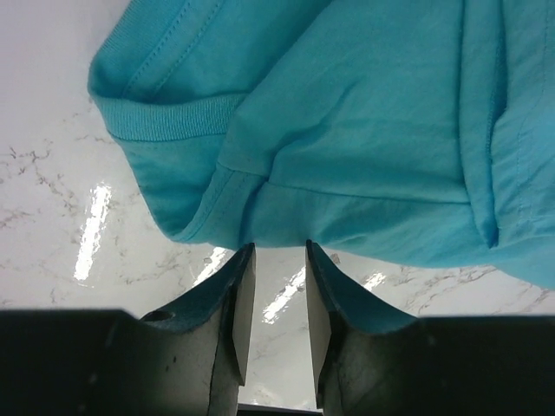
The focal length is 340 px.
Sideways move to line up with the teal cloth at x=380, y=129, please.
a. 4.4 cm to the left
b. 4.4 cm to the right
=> b
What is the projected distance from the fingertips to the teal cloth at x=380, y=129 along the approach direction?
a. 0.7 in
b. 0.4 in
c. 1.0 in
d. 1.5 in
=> d
